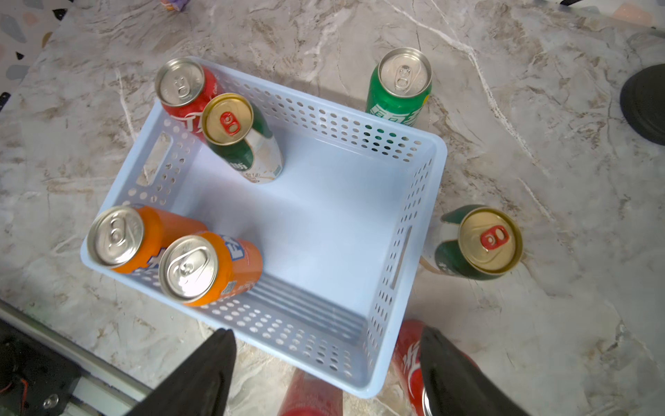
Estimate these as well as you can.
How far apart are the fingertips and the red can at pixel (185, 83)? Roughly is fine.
276 mm
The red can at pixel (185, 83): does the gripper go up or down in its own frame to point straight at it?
up
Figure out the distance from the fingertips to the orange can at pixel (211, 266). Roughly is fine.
154 mm
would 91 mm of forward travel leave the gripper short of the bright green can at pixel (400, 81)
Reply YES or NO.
YES
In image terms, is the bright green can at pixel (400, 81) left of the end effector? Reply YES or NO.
NO
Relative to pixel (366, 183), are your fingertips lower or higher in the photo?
lower
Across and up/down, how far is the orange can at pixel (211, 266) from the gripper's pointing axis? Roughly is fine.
105 mm left; 49 mm down
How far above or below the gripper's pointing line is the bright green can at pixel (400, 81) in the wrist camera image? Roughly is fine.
88 mm up
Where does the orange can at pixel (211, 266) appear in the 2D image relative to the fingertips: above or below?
above
